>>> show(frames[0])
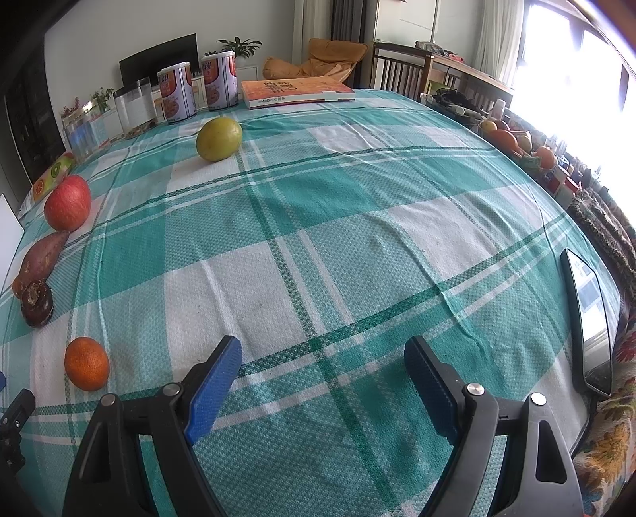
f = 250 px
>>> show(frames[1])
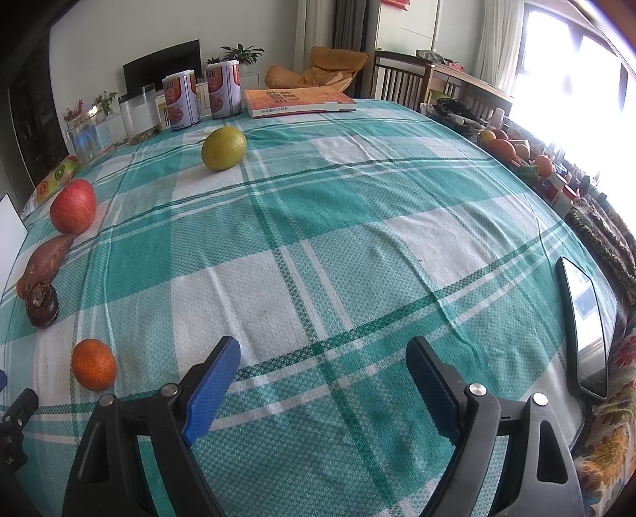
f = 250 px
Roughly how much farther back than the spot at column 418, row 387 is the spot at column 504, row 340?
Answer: ~35 mm
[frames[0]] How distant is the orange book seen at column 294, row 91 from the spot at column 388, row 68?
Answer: ~1950 mm
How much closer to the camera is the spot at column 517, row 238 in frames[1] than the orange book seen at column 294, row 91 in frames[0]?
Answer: 153 mm
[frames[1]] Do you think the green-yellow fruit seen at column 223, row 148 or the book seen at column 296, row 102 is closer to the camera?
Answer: the green-yellow fruit
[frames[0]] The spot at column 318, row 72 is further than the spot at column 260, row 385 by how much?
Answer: ~1321 mm
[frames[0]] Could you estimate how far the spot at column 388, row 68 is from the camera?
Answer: ~1503 mm
